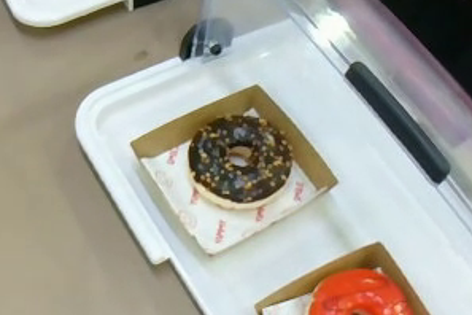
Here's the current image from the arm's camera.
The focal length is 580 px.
How far is it from the red glazed donut seen at (361,293) over to the chocolate donut seen at (239,155) in millimetres?
Answer: About 162 mm
Compute the depth of the brown cardboard box seen at (372,256) in camera coordinates. In millimetres, please.
Answer: About 487 mm
Edge to edge, how wide is the chocolate donut seen at (239,155) in millimetres?
Answer: About 90 mm
